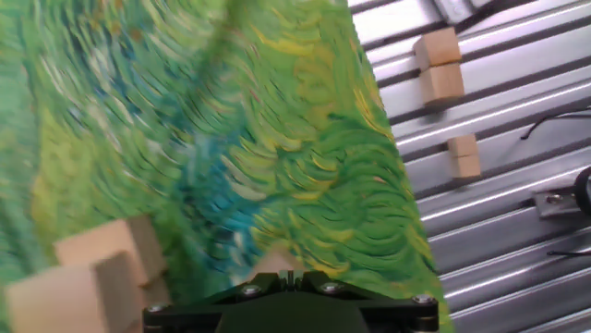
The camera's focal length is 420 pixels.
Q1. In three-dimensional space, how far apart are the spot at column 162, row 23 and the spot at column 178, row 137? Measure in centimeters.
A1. ~11.3 cm

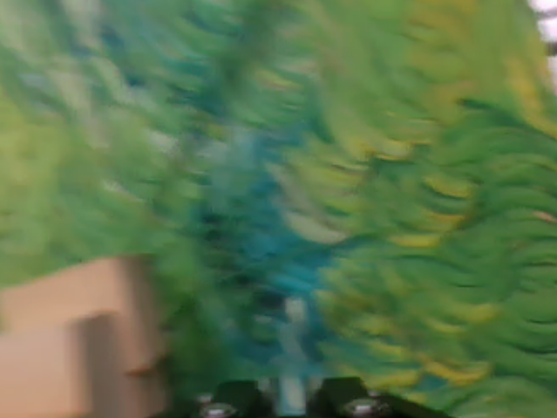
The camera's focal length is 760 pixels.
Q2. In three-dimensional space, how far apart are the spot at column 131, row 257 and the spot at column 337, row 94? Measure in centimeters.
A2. ~14.7 cm

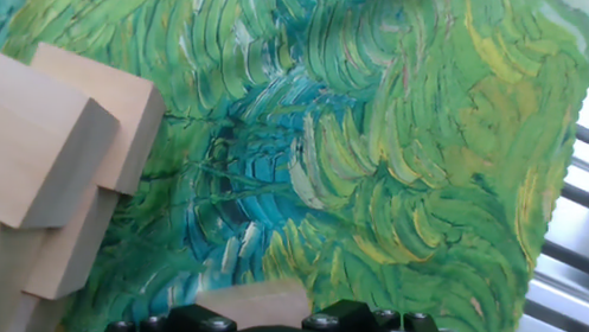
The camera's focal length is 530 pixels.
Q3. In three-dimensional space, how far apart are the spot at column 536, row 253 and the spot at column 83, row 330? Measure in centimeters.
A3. ~28.0 cm

